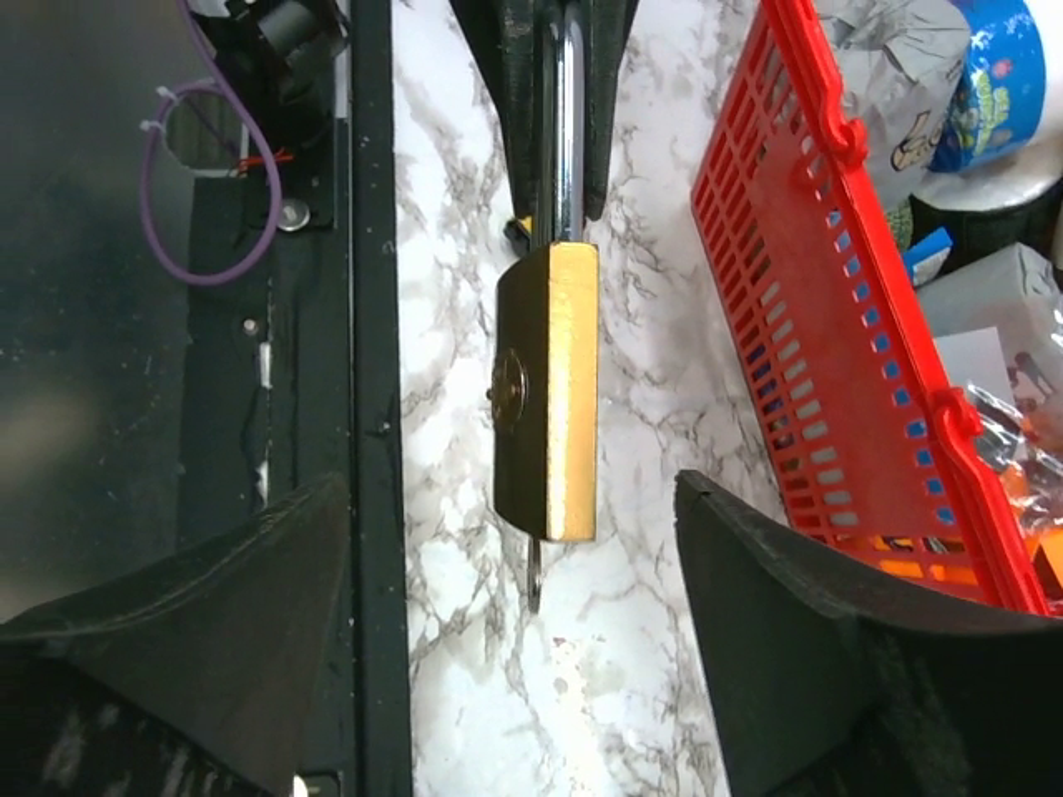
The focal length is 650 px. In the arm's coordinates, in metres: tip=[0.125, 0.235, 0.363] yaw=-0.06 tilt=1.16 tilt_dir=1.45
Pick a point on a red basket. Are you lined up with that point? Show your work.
Red basket: at (866, 424)
Spot straight below the gripper: (509, 488)
Offset right in the image ~ 0.229 m
Offset up in the image ~ 0.070 m
Image right, in the arm's axes = (cos(yaw), sin(yaw)) = (cos(-0.06), sin(-0.06)) = (0.998, -0.060)
Image up, in the arm's axes = (-sin(yaw), cos(yaw)) = (0.060, 0.998)
Move = offset right * image right + offset up * image up = 0.229 * (0.998, -0.060) + 0.070 * (0.060, 0.998) = (0.233, 0.056) m
Target = tip + move = (0.125, 0.235) + (0.233, 0.056) = (0.358, 0.291) m
Distance to move = sqrt(0.233**2 + 0.056**2) = 0.240 m
Lined up (within 0.02 m)? 0.240 >= 0.02, so no
